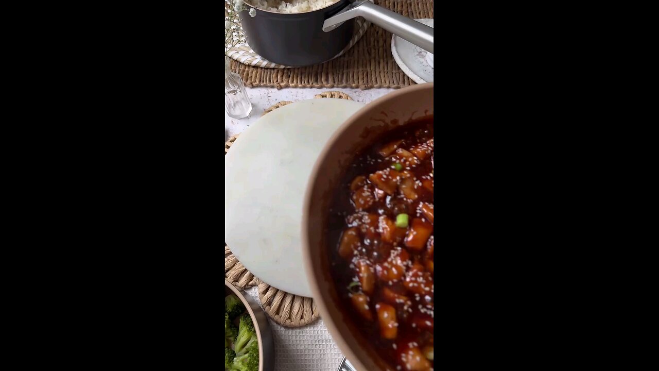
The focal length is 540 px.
Question: Figure out whether the round woven trivet seen at (270, 293) or the clear glass object seen at (235, 94) is nearer the camera.
Answer: Should be the round woven trivet.

Question: How far into the scene is the broccoli floret seen at (244, 335), counting from the camera (mm)? No need to be exact.
Answer: 689 millimeters, roughly.

